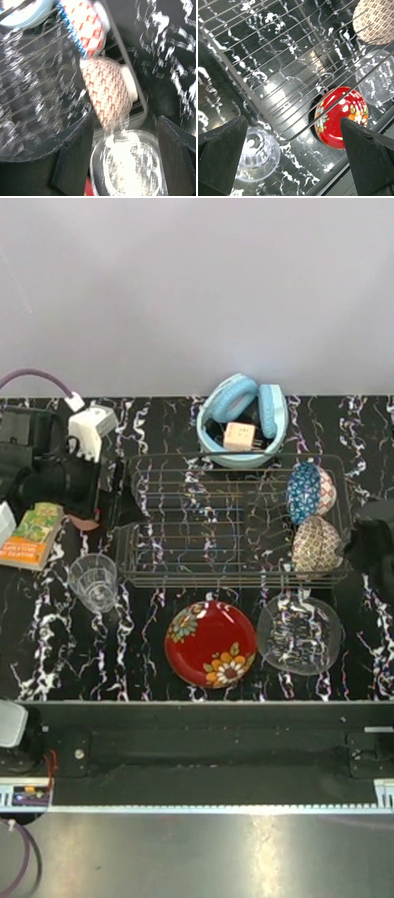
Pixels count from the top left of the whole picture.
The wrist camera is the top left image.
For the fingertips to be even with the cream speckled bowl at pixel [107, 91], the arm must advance 7.4 cm.
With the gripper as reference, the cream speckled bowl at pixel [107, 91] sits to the left.
